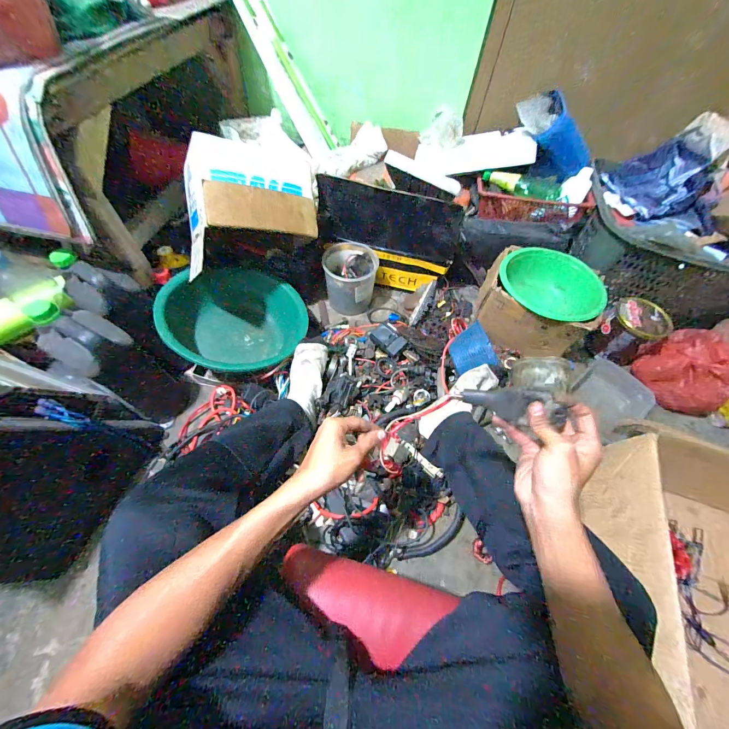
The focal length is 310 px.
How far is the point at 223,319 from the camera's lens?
870 millimetres

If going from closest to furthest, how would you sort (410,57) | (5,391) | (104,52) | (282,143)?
(5,391) → (104,52) → (410,57) → (282,143)

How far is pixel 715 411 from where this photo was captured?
86.0 centimetres

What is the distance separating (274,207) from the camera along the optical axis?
708 millimetres

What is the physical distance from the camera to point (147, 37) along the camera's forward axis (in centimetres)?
65.5

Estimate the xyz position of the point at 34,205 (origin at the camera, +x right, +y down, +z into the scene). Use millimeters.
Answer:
(-610, -293, 571)

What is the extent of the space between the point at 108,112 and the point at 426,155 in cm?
79.7

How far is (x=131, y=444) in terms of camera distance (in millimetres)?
742

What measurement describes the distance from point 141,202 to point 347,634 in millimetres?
950

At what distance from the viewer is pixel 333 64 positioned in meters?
0.882

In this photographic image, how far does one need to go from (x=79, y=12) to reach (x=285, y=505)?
0.875 metres

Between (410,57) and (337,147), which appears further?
(337,147)

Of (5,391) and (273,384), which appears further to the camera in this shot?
(273,384)

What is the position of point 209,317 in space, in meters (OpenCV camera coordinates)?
(-0.425, -0.128, 0.845)

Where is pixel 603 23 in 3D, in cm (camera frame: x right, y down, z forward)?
(60.7, -86.8, 78.6)

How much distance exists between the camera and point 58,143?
1.721 ft

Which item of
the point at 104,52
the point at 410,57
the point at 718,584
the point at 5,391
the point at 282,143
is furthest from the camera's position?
the point at 282,143

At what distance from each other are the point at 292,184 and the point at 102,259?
1.454 feet

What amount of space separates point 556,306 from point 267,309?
2.732ft

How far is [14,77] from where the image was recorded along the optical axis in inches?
18.01

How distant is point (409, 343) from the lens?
90.8 cm

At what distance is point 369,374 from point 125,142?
759 millimetres

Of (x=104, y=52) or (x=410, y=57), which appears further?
(x=410, y=57)
